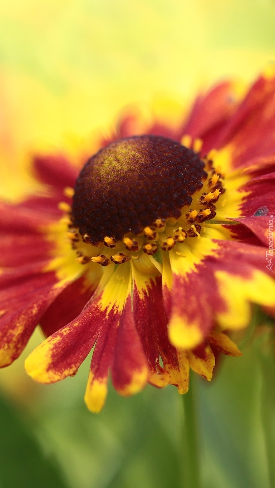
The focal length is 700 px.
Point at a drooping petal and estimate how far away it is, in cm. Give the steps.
Pixel: (108, 335)
Endpoints: (92, 410), (124, 264)
Size in pixels = sqrt((124 - 92)^2 + (410 - 264)^2) = 149 px
True size: about 1.7 cm
Depth = focal length * true size / size in pixels = 700 * 1.7 / 149 = 8.0 cm
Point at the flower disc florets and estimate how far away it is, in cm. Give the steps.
Pixel: (134, 186)
Endpoints: (72, 216), (198, 156)
Size in pixels = sqrt((198 - 72)^2 + (216 - 156)^2) = 140 px
True size: about 1.8 cm
Depth = focal length * true size / size in pixels = 700 * 1.8 / 140 = 9.0 cm
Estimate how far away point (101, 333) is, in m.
0.082
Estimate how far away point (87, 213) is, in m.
0.091
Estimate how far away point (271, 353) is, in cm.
9.5
